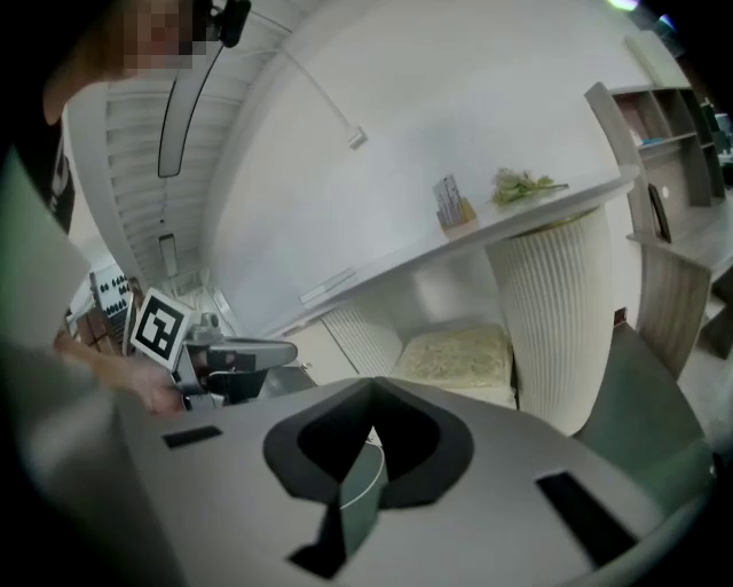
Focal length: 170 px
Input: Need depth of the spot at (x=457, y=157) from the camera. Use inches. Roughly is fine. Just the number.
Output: 22
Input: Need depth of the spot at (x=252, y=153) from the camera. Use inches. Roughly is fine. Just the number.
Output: 39
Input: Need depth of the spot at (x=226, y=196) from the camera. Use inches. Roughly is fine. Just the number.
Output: 55
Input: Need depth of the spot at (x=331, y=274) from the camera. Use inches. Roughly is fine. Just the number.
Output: 44
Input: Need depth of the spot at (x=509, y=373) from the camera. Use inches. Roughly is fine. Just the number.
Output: 15
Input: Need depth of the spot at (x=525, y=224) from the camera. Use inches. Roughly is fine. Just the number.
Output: 6
